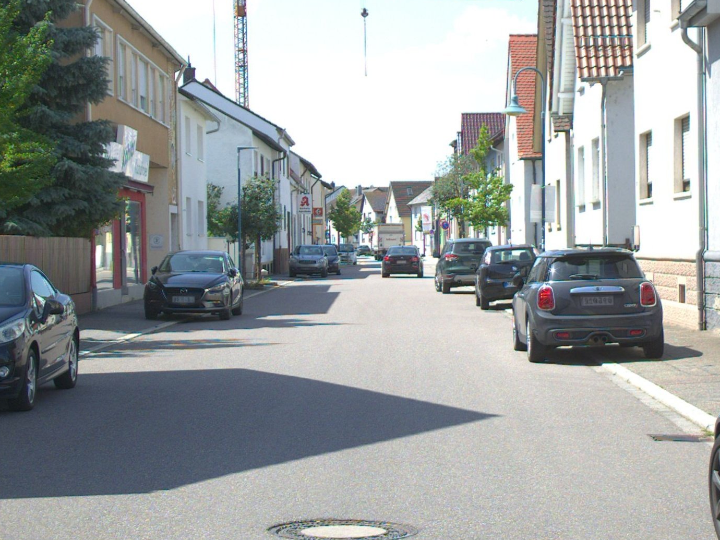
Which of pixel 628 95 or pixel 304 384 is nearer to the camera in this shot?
pixel 304 384

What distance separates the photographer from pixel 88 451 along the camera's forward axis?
1345 cm

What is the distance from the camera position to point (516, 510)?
1020 cm

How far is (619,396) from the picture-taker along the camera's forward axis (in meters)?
17.9

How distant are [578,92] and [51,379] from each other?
31459 mm

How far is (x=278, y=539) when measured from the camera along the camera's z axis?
29.9 ft

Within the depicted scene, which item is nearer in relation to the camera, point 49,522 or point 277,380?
point 49,522

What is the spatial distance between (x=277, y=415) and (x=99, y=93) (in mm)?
20489

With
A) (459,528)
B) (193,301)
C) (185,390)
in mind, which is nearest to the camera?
(459,528)

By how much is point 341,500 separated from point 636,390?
28.3ft

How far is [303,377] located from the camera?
65.1 ft

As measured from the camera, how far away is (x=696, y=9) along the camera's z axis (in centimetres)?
3072

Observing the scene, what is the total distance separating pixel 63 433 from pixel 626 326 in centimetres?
940

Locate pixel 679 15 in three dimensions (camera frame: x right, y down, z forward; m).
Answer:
(5.67, -4.48, 31.67)

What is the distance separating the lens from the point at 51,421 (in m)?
15.8

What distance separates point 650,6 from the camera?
35.2 m

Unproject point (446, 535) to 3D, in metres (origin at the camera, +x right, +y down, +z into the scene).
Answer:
(0.46, 1.38, 9.39)

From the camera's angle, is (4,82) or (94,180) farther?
(94,180)

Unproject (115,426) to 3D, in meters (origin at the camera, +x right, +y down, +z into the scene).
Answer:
(-2.08, 1.33, 15.27)

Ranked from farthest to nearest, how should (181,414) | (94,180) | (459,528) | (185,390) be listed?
(94,180)
(185,390)
(181,414)
(459,528)

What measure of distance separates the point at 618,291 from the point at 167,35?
3130 centimetres

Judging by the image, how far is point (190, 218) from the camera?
5963cm

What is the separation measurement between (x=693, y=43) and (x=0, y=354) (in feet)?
55.7
